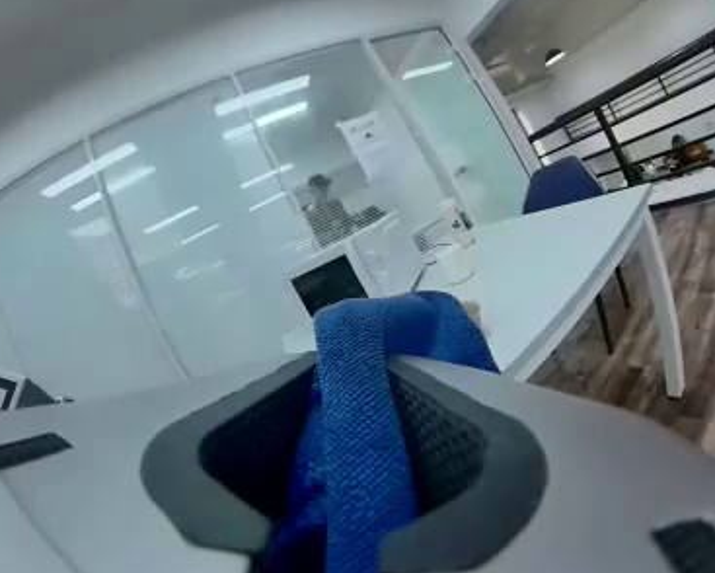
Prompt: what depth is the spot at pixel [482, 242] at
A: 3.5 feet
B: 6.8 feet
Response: A

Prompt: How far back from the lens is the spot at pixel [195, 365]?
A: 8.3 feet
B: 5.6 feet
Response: B

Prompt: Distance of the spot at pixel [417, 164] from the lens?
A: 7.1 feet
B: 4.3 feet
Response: A

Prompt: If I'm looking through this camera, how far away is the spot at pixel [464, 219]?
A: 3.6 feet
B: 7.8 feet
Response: A

